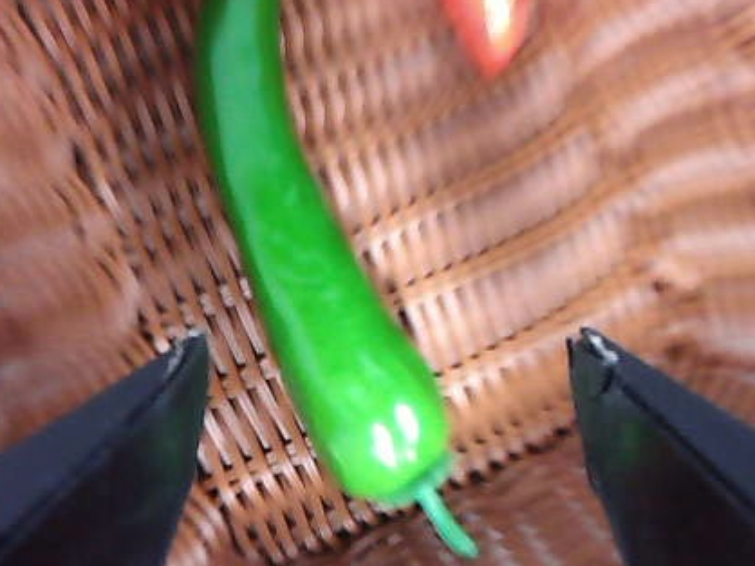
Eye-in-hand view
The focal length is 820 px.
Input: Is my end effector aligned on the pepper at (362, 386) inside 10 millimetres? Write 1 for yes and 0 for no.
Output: 0
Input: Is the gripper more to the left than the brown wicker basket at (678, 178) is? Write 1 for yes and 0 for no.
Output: 1
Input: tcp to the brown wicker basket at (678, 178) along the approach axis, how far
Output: 9.0 centimetres
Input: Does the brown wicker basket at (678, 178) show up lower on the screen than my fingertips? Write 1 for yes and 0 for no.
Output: 0
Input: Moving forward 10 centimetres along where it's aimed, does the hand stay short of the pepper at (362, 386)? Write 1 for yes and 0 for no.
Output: 0
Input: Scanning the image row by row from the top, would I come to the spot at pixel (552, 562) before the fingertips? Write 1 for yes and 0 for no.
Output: 0
